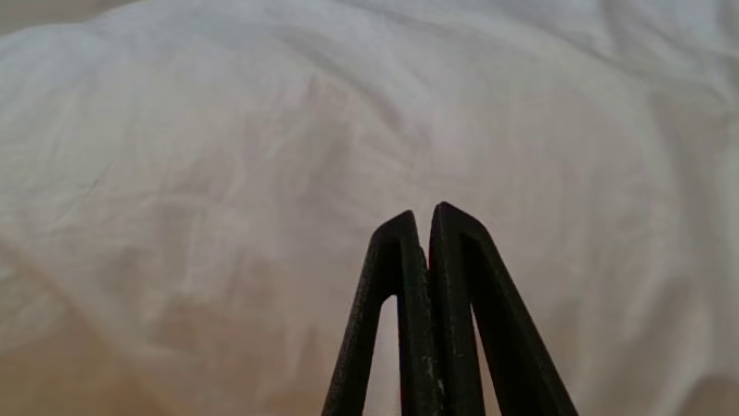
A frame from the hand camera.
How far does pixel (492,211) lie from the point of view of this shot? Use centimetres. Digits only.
35.8
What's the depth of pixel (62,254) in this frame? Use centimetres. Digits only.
36.3
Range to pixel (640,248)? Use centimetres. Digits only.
35.2
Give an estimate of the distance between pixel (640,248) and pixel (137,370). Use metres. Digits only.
0.264
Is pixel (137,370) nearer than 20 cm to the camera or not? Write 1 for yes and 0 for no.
0
